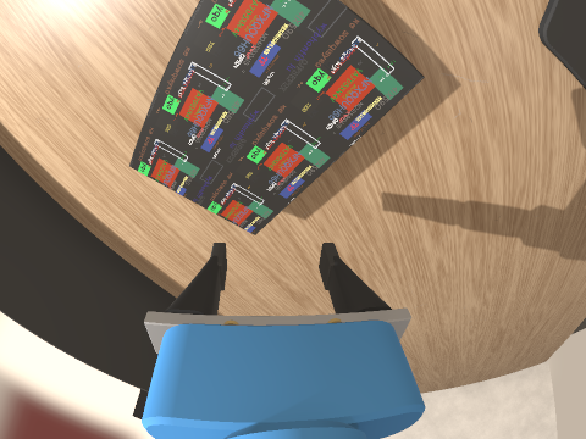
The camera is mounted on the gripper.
The scene depth at pixel 418,262 is 272 mm.
From the camera's viewpoint, the farther of the box at pixel 266,103 and pixel 93,99 is pixel 93,99.
Pixel 227,12 has a depth from the camera of 101 mm.
Looking through the camera, pixel 158,242 is about 287 mm away.
From the viewpoint of this photo, pixel 238,114 is 139 mm away.
Comparing pixel 553,89 with pixel 541,362, the object at greater depth is pixel 541,362.
The real-world distance between the box at pixel 266,103 and pixel 418,262 is approximately 221 mm.
Taking depth into account, pixel 93,99 and pixel 553,89 are 333 mm apart.
